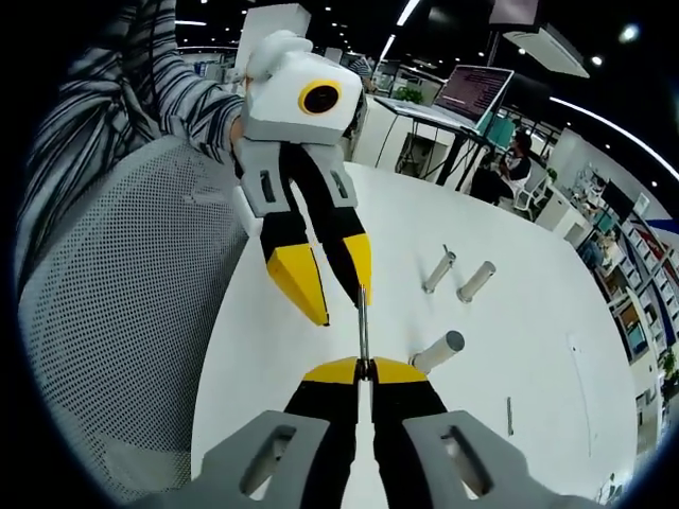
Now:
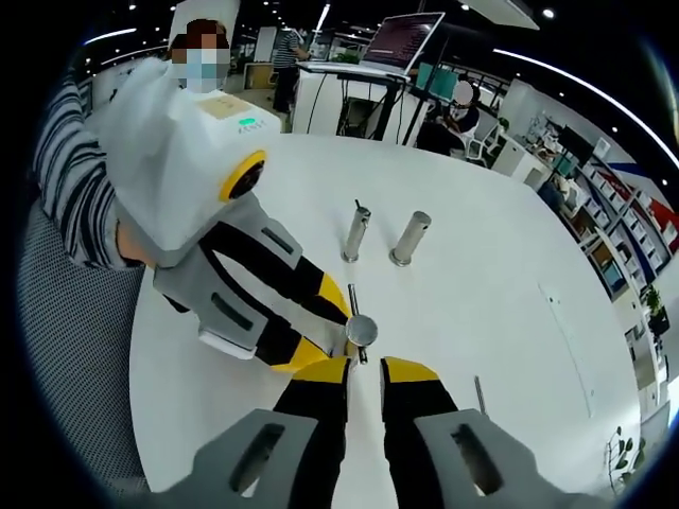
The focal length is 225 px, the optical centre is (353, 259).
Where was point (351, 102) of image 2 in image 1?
[412, 138]
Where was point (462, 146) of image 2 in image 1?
[511, 195]
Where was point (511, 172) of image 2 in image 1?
[554, 226]
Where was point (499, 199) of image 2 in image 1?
[542, 255]
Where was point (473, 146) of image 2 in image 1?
[522, 197]
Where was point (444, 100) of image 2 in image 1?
[500, 148]
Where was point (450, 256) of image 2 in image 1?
[500, 300]
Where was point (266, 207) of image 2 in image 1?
hidden
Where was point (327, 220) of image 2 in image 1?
[409, 255]
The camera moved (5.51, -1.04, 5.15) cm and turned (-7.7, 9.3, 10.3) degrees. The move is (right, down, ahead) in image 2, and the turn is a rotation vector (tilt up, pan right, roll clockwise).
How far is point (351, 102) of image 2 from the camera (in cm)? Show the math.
Match in image 1: (412, 138)
Lens distortion: too large to triangulate
Depth ≈ 189.1 cm
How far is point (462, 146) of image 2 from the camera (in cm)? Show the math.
Match in image 1: (511, 195)
Lens distortion: too large to triangulate
Depth ≈ 187.2 cm
